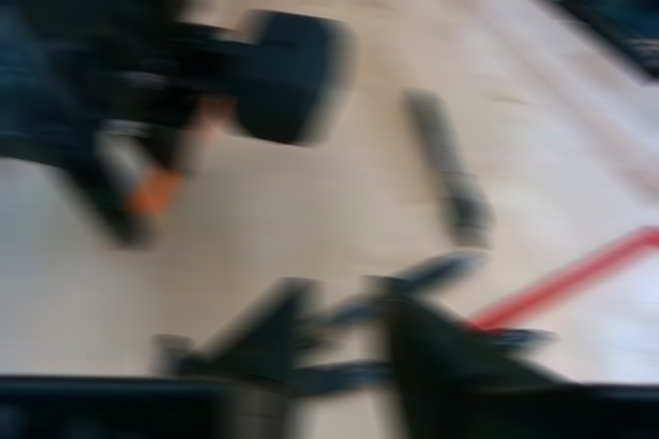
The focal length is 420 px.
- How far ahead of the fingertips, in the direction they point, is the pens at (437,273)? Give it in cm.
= 8.7
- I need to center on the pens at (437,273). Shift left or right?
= right
